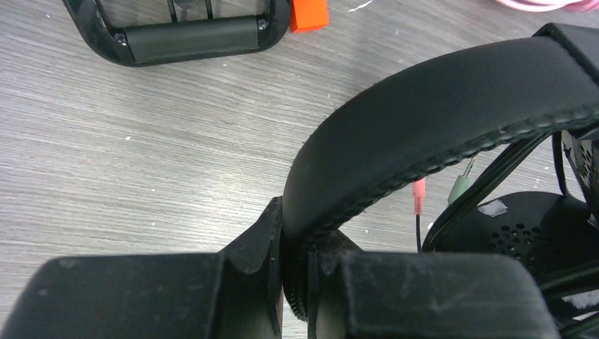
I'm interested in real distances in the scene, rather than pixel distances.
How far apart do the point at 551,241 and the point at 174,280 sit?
20.7 cm

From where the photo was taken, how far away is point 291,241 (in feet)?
0.296

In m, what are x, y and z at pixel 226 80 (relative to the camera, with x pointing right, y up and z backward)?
(-0.059, 0.073, -0.246)

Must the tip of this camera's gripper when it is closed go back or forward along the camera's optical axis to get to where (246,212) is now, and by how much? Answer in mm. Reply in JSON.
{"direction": "forward", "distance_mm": 130}

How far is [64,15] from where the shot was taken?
0.677 feet

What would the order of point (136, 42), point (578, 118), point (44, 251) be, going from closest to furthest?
1. point (578, 118)
2. point (136, 42)
3. point (44, 251)

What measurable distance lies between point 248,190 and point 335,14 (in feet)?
0.555

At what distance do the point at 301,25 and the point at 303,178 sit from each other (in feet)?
0.584

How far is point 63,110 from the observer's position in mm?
220

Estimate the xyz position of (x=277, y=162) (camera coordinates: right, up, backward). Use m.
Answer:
(-0.020, 0.008, -0.276)

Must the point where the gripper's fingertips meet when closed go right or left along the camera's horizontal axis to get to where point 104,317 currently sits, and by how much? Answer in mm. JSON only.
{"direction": "left", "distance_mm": 17}

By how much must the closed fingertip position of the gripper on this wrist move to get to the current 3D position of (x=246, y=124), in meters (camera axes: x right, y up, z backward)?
(-0.043, 0.057, -0.110)

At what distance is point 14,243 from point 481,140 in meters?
0.314

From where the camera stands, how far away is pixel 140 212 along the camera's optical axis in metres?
0.253

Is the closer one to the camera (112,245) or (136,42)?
(136,42)

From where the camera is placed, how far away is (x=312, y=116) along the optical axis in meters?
0.274

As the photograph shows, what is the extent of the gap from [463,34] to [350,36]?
0.120 metres

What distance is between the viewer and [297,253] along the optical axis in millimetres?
90

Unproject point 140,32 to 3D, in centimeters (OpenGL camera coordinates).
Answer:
(-10.5, 9.2, -20.0)

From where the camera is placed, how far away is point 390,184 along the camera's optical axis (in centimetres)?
7.1

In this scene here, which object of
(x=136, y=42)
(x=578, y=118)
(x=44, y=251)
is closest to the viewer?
(x=578, y=118)

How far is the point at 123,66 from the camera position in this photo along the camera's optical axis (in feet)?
0.699

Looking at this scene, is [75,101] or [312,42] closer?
[75,101]

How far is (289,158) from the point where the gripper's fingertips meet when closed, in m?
0.132

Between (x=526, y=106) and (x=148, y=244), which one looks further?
(x=148, y=244)

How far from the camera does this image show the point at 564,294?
0.511 feet

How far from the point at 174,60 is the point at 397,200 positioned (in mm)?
247
